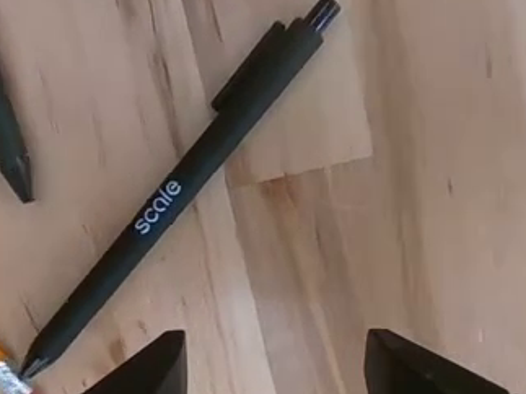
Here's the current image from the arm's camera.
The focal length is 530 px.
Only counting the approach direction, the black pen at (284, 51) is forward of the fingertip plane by 5.7 cm.
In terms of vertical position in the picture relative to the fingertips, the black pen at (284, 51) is further up.
